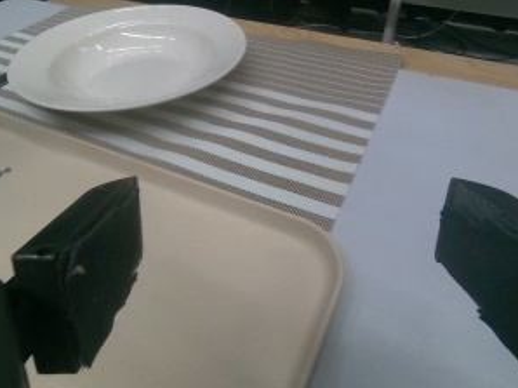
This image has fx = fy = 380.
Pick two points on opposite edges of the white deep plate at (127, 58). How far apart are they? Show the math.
Actual size ≈ 20.8 cm
Opposite edges: (10, 71), (246, 45)
Apparent size = sqrt((246 - 10)^2 + (71 - 45)^2) = 237 px
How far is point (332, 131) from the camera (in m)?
0.30
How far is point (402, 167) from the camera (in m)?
0.27
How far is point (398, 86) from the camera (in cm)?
35.2
